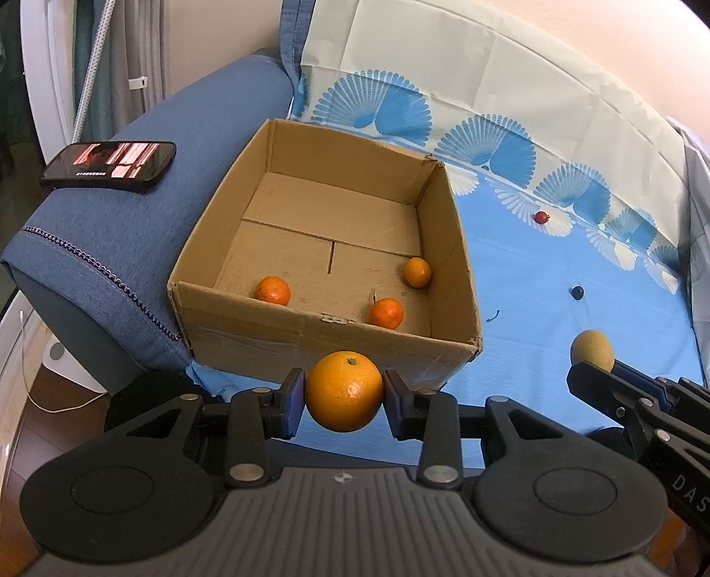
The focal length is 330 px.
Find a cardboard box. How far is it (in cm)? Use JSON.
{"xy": [329, 211], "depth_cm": 49.6}
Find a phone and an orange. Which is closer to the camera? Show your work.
Phone: at (134, 167), depth ~ 26.3 cm
Orange: at (344, 385), depth ~ 12.4 cm
Comparison: 12.4 < 26.3
Answer: orange
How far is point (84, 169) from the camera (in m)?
0.24
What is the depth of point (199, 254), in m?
0.31
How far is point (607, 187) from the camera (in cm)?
67.9
